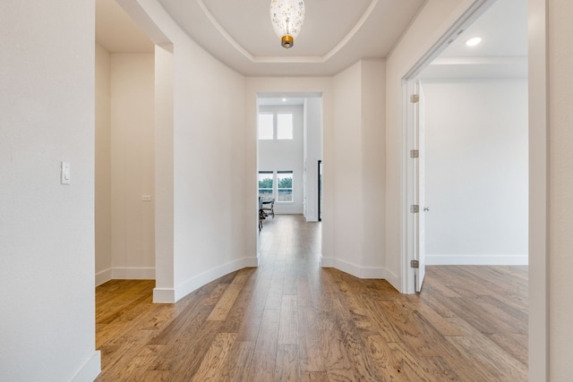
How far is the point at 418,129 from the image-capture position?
280cm

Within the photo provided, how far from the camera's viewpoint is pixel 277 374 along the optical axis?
1557 mm

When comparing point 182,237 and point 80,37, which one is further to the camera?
point 182,237

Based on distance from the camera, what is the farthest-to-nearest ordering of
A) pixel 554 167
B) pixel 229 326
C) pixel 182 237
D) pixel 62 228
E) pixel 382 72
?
1. pixel 382 72
2. pixel 182 237
3. pixel 229 326
4. pixel 62 228
5. pixel 554 167

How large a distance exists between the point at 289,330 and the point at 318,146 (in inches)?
344

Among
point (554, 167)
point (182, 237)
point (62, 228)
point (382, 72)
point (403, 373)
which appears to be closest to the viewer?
point (554, 167)

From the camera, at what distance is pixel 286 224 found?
8.33 meters

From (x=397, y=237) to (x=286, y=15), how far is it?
2.44 m

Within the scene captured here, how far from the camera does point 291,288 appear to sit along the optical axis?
2926mm

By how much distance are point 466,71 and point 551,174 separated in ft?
10.6

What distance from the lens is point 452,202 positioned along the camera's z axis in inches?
151

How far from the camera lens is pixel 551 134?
1102 millimetres

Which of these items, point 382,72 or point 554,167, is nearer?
point 554,167

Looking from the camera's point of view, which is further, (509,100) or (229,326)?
(509,100)

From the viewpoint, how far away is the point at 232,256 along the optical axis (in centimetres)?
357

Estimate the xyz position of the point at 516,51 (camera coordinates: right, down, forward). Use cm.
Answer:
(282, -172, 321)

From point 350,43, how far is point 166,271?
3.16 metres

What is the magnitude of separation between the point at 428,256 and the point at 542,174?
121 inches

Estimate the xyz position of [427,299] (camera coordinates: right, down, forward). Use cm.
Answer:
(143, 110, 264)

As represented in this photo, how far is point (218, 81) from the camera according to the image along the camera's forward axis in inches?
132

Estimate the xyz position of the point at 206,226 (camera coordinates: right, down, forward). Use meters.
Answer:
(-0.95, 0.42, 3.09)

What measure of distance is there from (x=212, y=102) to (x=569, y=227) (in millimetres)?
3252

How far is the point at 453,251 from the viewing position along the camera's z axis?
3848mm
